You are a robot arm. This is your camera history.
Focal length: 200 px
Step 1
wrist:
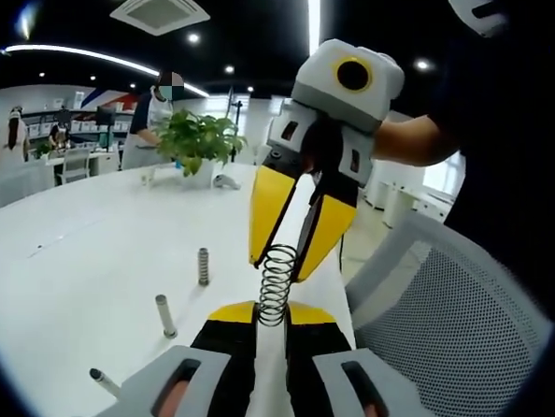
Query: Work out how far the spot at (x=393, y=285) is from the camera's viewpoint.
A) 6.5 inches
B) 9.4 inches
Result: B
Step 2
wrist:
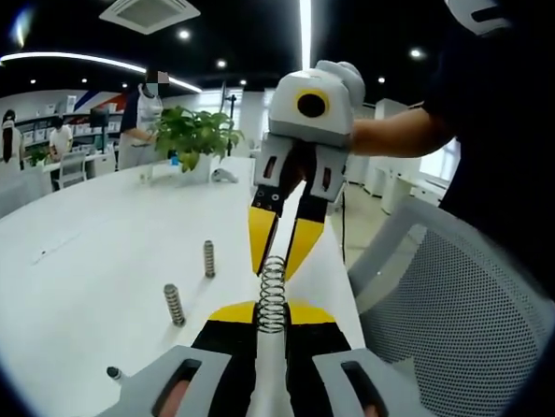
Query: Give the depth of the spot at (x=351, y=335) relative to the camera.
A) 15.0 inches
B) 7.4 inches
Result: B
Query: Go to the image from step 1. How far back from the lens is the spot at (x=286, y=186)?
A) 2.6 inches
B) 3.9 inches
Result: B
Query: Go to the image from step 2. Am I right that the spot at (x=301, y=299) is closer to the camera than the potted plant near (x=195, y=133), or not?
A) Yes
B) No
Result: A
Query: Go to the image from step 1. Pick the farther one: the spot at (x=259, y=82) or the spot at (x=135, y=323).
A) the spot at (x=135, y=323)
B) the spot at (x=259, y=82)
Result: B
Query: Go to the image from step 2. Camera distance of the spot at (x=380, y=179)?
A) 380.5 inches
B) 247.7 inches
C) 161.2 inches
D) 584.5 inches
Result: C
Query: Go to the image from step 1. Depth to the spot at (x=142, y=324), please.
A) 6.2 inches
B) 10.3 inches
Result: A
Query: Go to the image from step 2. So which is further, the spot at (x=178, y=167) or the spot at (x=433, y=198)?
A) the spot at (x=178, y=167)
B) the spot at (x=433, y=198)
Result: B
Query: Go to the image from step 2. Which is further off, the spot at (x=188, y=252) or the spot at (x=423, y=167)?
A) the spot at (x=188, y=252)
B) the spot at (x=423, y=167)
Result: B
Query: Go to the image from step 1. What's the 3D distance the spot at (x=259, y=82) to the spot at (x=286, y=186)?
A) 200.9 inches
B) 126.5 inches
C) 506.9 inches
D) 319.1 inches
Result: A
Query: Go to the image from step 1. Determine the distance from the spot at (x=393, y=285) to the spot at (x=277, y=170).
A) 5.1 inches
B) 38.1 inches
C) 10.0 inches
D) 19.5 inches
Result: C
